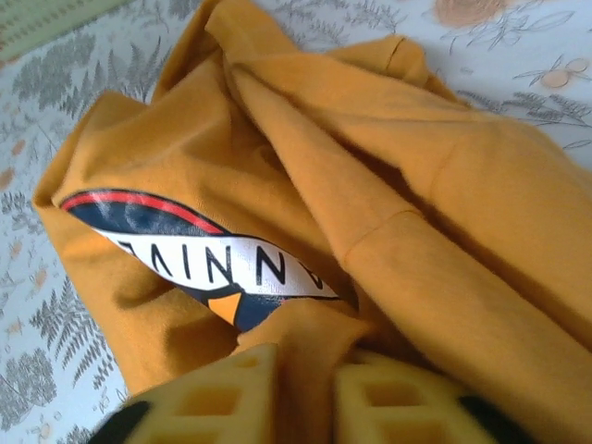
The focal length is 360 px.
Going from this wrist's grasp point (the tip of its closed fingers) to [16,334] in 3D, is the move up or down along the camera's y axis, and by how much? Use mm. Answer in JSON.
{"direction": "down", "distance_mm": 57}

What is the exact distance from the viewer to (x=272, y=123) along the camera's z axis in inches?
5.71

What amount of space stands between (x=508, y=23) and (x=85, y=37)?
442 millimetres

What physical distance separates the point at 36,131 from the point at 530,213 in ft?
1.553

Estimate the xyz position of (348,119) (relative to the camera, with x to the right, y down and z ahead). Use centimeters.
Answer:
(2.0, -4.0, 14.3)

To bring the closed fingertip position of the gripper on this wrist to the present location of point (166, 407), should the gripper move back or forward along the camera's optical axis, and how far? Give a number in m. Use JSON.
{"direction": "back", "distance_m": 0.031}

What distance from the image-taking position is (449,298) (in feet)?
0.255

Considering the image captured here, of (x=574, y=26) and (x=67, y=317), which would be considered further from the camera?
(x=67, y=317)

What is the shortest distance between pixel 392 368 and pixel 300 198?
65 mm

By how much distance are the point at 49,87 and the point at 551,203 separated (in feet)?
1.661

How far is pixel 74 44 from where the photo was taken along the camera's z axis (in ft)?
1.397

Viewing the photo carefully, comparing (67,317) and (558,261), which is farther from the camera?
(67,317)

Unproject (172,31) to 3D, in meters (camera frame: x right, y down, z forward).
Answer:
(-0.121, -0.182, 0.344)

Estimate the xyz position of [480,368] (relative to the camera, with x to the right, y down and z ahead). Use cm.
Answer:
(3.5, 2.8, 6.9)

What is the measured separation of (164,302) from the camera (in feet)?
0.415

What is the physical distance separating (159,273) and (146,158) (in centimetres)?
4.1

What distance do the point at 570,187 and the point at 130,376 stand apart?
0.474 ft

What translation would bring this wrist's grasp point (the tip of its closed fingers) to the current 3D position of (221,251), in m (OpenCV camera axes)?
(-0.024, -0.027, 0.016)

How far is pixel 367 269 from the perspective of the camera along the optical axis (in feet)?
0.302

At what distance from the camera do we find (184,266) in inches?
4.51

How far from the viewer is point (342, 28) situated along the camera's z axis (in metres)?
0.252

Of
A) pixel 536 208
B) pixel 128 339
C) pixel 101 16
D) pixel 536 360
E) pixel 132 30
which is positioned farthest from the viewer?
pixel 101 16

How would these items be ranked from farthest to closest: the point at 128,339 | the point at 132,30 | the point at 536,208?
1. the point at 132,30
2. the point at 128,339
3. the point at 536,208

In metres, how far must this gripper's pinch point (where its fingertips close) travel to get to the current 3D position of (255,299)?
0.023

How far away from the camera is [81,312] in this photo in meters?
0.269

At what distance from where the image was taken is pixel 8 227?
354 mm

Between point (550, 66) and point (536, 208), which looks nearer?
point (536, 208)
